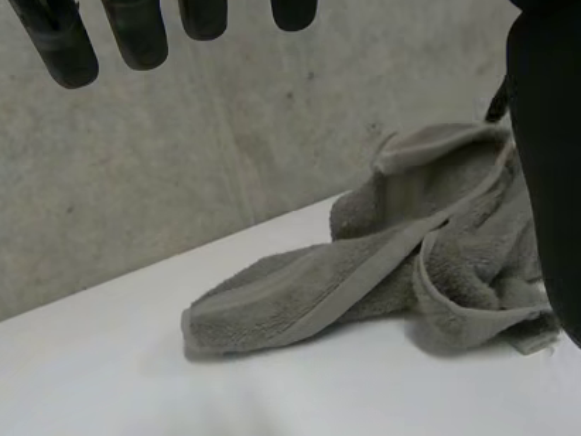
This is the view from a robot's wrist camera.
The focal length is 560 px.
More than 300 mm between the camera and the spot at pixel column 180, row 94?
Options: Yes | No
Yes
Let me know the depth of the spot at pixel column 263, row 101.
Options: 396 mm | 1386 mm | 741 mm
741 mm
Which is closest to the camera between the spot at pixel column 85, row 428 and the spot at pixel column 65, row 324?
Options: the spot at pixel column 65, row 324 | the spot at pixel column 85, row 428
the spot at pixel column 85, row 428
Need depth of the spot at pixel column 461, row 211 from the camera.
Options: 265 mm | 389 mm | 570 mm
389 mm
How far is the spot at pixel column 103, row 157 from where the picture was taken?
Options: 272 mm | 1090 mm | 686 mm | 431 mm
686 mm
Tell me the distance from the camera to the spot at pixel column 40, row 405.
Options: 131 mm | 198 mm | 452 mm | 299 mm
452 mm
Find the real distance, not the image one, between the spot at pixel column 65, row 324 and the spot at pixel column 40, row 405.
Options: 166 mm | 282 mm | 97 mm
166 mm
